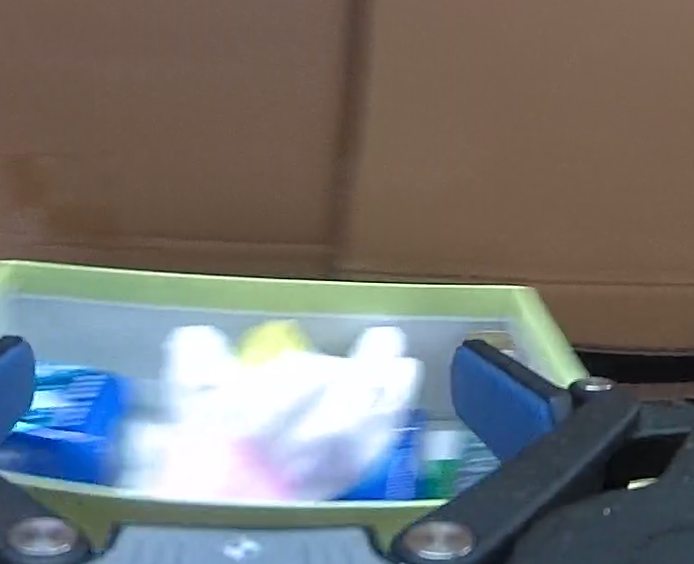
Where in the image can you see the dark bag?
not in the image
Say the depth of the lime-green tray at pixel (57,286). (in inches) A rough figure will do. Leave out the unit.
11
